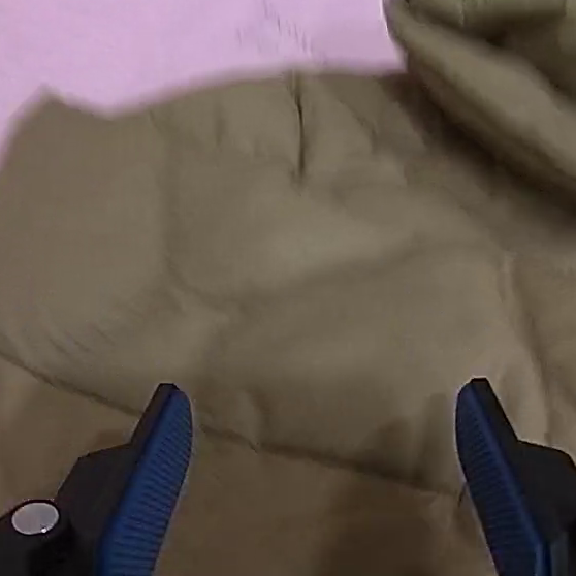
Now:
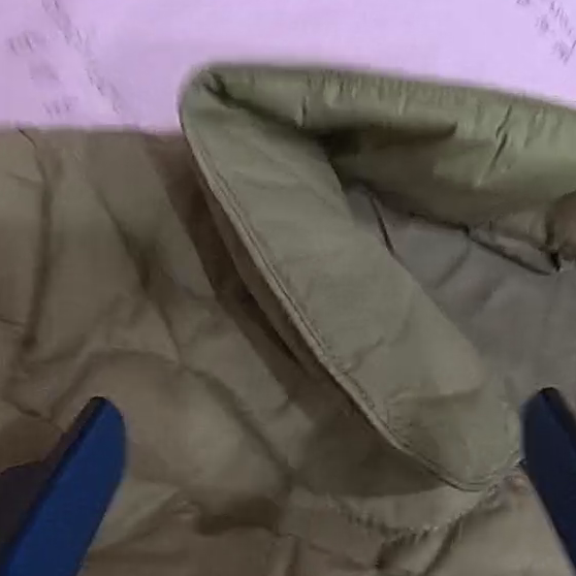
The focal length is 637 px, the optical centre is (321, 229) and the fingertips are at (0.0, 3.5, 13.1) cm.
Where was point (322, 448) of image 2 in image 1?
[523, 224]
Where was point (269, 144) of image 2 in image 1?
[446, 31]
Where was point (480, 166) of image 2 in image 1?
out of view
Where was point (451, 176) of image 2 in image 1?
[574, 46]
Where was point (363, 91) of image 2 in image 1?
out of view
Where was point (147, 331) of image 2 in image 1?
[384, 163]
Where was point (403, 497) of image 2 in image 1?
out of view
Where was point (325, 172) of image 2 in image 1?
[488, 50]
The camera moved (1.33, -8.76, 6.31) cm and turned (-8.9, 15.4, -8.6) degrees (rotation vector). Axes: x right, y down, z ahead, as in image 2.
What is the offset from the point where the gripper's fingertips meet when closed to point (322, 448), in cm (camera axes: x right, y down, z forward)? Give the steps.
Same point in image 1: (523, 224)
Lens distortion: small
Corrected for the turn = (523, 224) rotated by (8.9, -15.4, 8.6) degrees = (353, 143)
Parallax in y = 143 - 448 = -305 px
Pixels from centre = 143 - 229 = -86 px
Depth = (focal length * move down - pixels from centre * move ahead) / parallax = (637 * (-8.76) - (-86) * 6.31) / (-305) = (-5580.12 - (-542.66)) / (-305) = -5037.46 / (-305) = 16.5 cm
Right of the camera: about 0.0 cm
Down from the camera: about 5.9 cm
From the fingertips = (right, down, depth) - fingertips = (0.0, 5.9, 16.5) - (0.0, 3.5, 13.1) = (0.0, 2.4, 3.4) cm
Is that point where the fingertips would close? no
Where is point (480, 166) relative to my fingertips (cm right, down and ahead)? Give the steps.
Same point in image 1: out of view, so can't triangulate
Depth: about 18.4 cm
Right of the camera = (x - centre x) * depth / focal length = (480 - 321) * 18.4 / 637 = 4.6 cm
Down from the camera = (y - centre y) * depth / focal length = (166 - 229) * 18.4 / 637 = -1.8 cm
From the fingertips = (right, down, depth) - fingertips = (4.6, -1.8, 18.4) - (0.0, 3.5, 13.1) = (4.6, -5.3, 5.3) cm
Is that point where the fingertips would close? no
